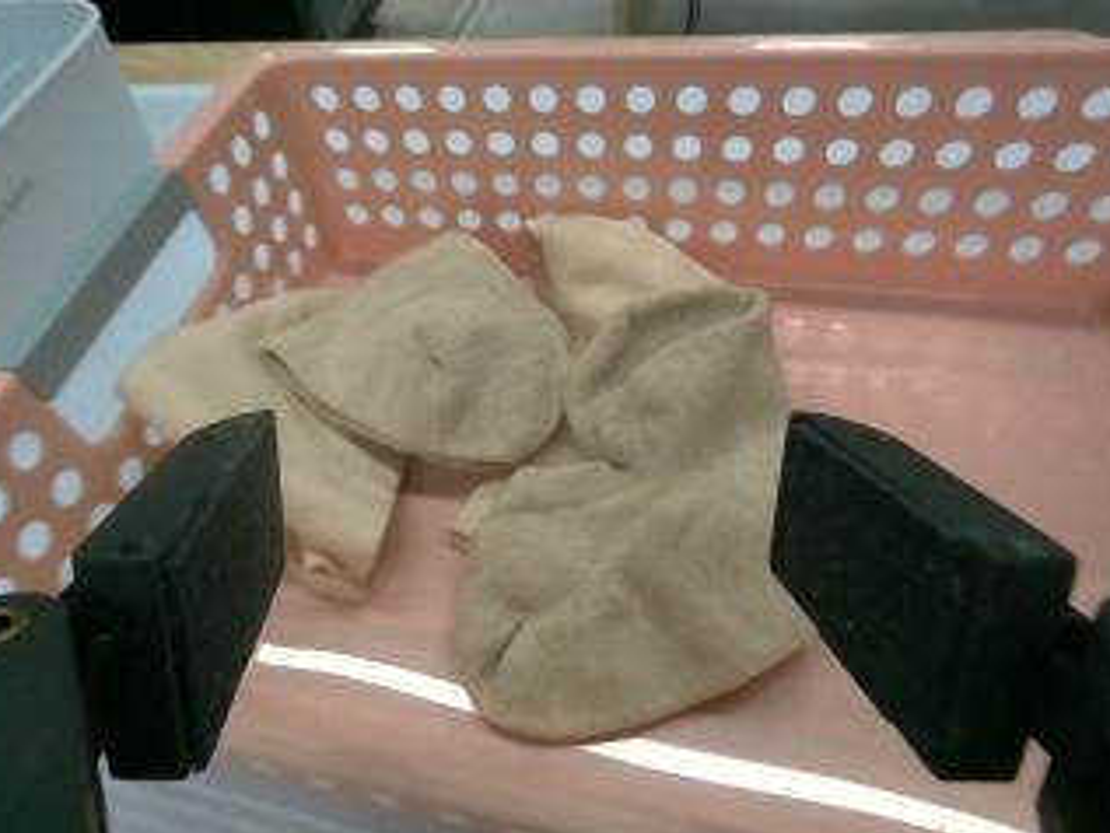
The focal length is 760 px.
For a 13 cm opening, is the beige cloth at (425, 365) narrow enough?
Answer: Yes
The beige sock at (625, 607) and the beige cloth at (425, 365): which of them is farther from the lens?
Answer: Looks like the beige cloth.
